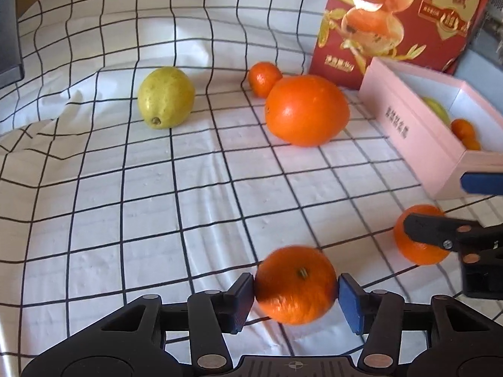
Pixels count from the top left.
Operator: Which of the image's two halves, left or right, should you print if you want the big orange seen at <422, 254> out of the print?
Robot: left
Operator: If pixels are streamed from the bottom row upward, does the big orange seen at <422, 254> arrive after the green fruit seen at <166, 94>?
Robot: no
Operator: Which one, the big orange seen at <422, 254> or the green fruit seen at <166, 94>, is not the leftmost of the two?
Robot: the big orange
Operator: Suppose a radar at the camera lens pinged once. Would the echo off the tangerine seen at <294, 281> arrive after the echo off the green fruit seen at <166, 94>?
Robot: no
Operator: Does the green fruit seen at <166, 94> miss out on being the more distant of it and the tangerine seen at <294, 281> from the lens?
Robot: no
Operator: When the green fruit seen at <166, 94> is dragged toward the photo's centre, which side of it leads, right or left?
Robot: right
